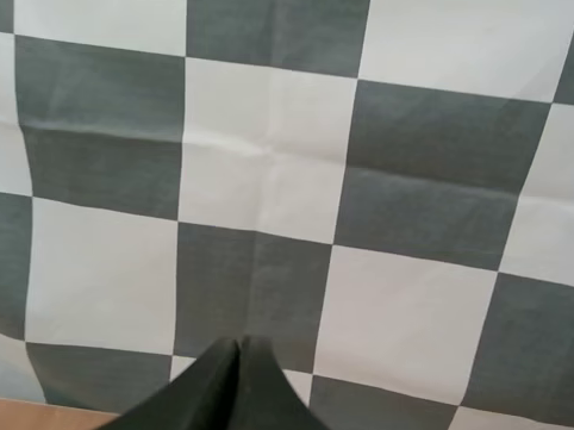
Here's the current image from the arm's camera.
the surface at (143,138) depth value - 44.5 centimeters
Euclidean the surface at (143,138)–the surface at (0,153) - 14.7 centimeters
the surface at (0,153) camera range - 45.9 centimeters
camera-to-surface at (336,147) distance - 42.4 centimeters
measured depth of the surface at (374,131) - 41.1 centimeters
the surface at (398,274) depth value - 44.7 centimeters
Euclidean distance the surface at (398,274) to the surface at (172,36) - 30.4 centimeters
